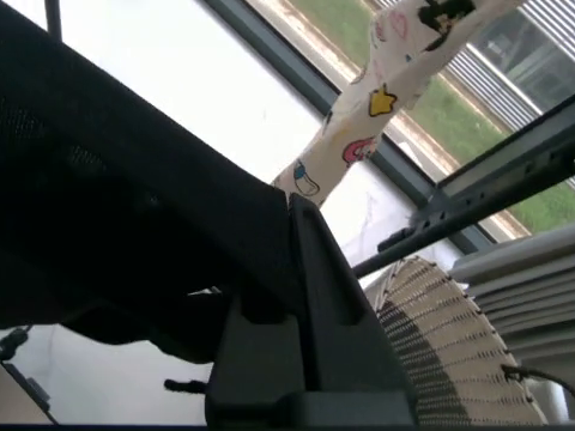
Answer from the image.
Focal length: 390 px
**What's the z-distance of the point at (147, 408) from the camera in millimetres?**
729 mm.

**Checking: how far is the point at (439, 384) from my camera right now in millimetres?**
777 mm.

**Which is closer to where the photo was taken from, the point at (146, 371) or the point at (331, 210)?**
The point at (146, 371).

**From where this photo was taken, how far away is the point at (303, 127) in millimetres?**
1181 mm.

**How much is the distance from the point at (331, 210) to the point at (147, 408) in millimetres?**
685 mm.

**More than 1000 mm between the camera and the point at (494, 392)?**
No.

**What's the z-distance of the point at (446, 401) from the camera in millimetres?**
772 mm.

